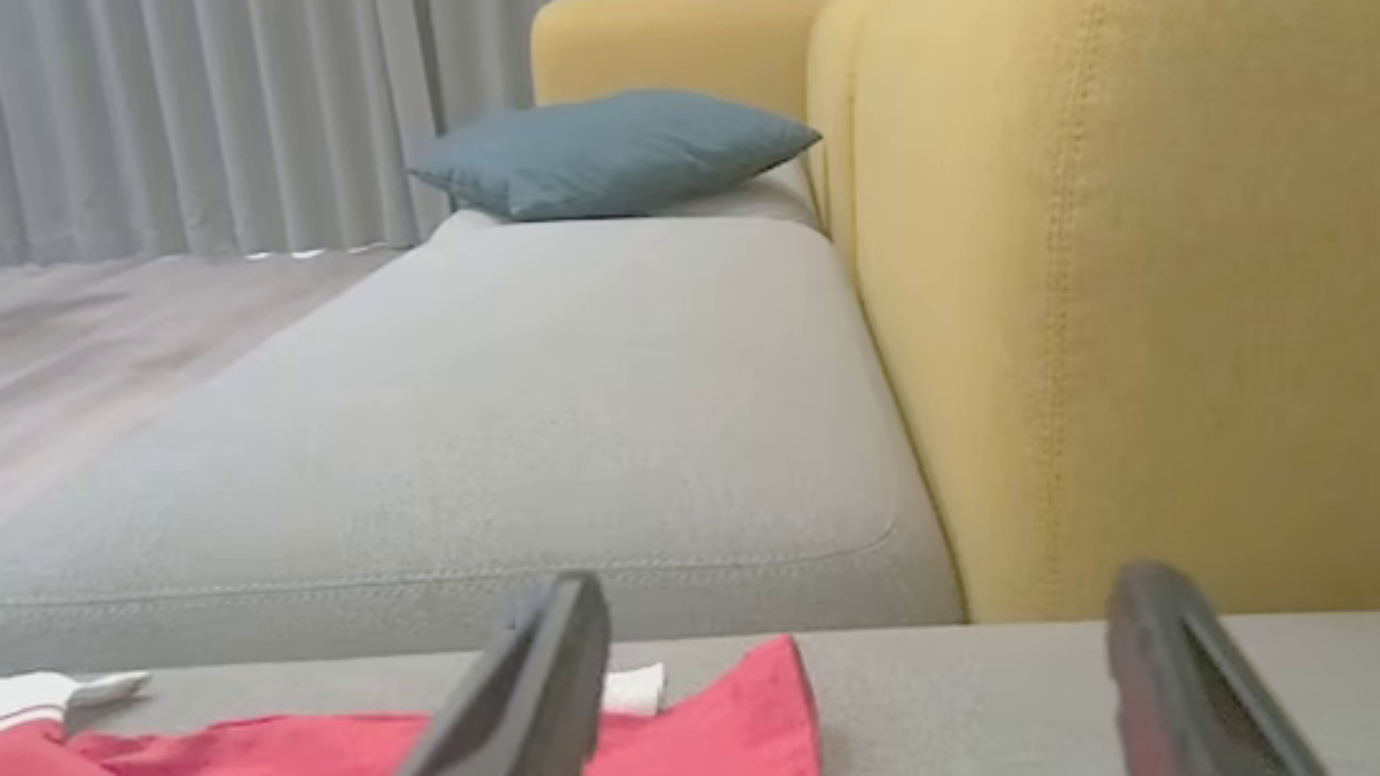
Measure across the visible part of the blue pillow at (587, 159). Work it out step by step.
Physical span ≈ 53.7 cm
Edges: (436, 187), (799, 122)
Span in the image = sqrt((799 - 436)^2 + (187 - 122)^2) = 369 px
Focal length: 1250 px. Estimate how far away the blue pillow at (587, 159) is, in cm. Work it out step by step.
Distance = focal length * physical span / span in the image = 1250 * 53.7 / 369 = 181.9 cm
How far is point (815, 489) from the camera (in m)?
0.71
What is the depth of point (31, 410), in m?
2.17
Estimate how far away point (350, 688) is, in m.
0.45
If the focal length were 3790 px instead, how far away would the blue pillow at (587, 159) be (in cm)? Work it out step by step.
Distance = focal length * physical span / span in the image = 3790 * 53.7 / 369 = 551.6 cm
